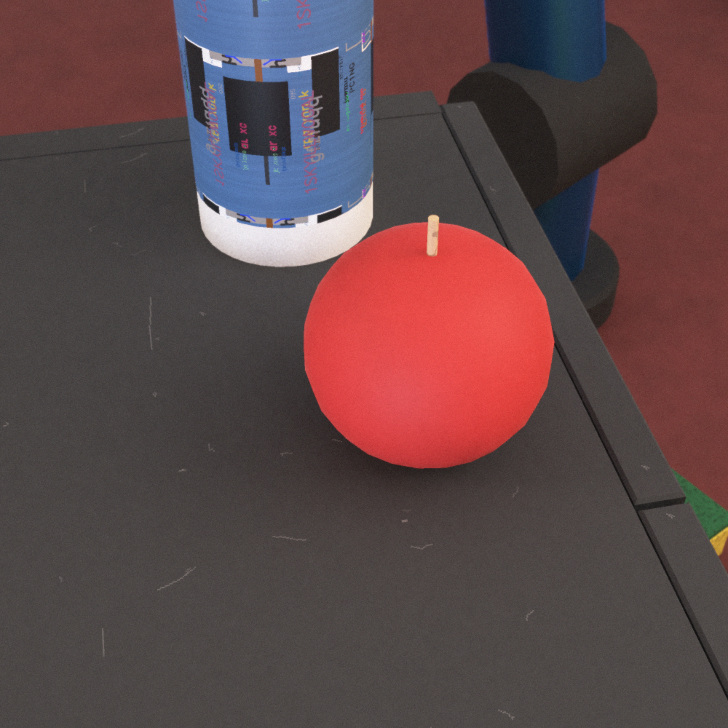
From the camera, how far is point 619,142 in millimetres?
748

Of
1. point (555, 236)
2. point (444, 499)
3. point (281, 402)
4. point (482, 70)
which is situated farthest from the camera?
point (555, 236)

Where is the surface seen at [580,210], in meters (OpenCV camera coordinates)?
(0.148, -0.105, 0.780)

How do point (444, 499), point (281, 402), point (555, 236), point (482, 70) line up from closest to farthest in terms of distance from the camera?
point (444, 499) < point (281, 402) < point (482, 70) < point (555, 236)

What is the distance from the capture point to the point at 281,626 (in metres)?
0.262

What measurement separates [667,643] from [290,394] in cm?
12.1

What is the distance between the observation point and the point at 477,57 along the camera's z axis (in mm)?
1143

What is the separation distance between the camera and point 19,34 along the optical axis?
118.3cm

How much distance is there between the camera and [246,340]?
1.097 ft

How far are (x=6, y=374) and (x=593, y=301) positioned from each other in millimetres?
555

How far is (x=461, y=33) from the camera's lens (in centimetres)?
118.2

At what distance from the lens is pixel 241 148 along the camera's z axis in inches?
13.10

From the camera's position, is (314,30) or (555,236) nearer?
(314,30)

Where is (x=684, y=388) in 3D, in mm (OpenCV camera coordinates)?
(223, 17, 792)

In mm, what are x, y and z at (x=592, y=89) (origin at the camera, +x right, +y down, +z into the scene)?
(144, -173, 718)

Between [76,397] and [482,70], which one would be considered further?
[482,70]

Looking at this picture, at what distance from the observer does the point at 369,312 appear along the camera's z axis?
263 millimetres

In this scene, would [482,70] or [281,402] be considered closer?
[281,402]

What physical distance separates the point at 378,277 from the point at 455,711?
0.325 feet

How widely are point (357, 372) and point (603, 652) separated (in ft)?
0.276

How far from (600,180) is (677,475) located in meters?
0.371

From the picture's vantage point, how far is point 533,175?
0.726m

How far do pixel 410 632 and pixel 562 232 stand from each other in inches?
22.04
